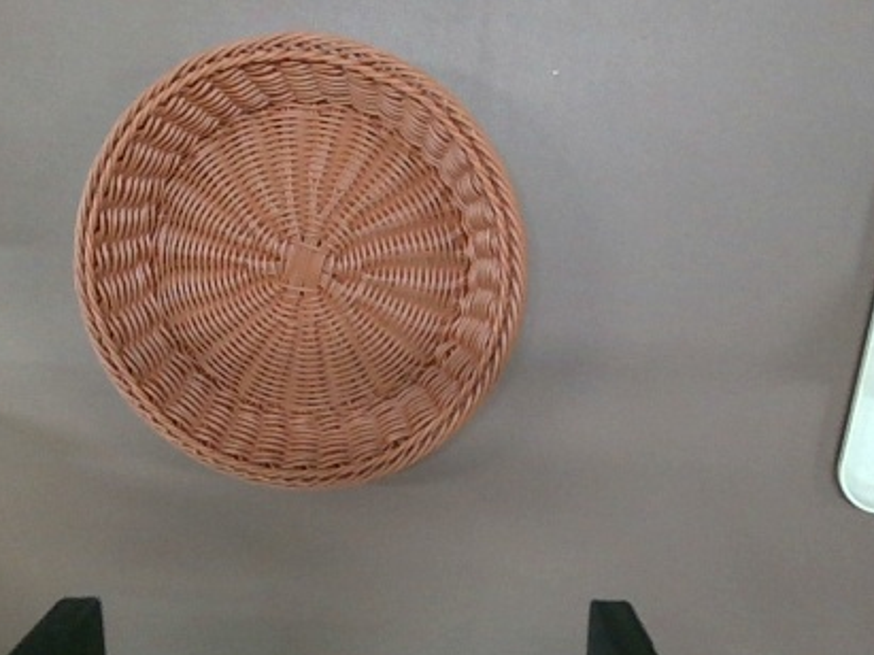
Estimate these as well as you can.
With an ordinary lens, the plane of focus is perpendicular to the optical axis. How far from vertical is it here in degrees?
79
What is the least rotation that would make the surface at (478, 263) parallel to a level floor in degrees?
54
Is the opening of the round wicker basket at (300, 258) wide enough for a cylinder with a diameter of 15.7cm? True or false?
true
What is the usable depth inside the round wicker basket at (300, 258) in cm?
4.1
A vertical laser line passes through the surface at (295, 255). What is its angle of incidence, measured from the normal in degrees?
4
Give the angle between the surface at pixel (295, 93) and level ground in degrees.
53
